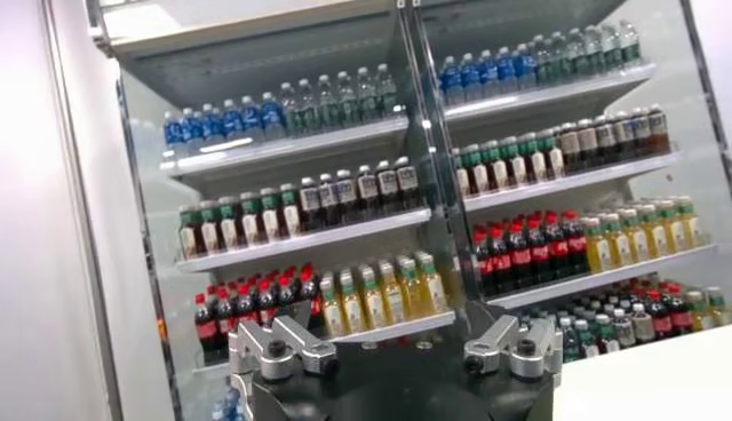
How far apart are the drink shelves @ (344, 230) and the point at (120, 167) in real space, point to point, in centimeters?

134.2 centimeters

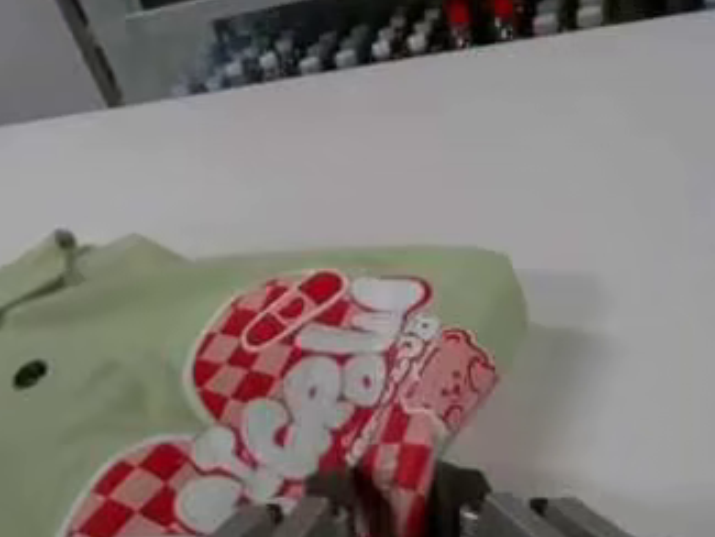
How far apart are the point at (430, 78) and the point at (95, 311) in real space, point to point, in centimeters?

28.4 centimeters

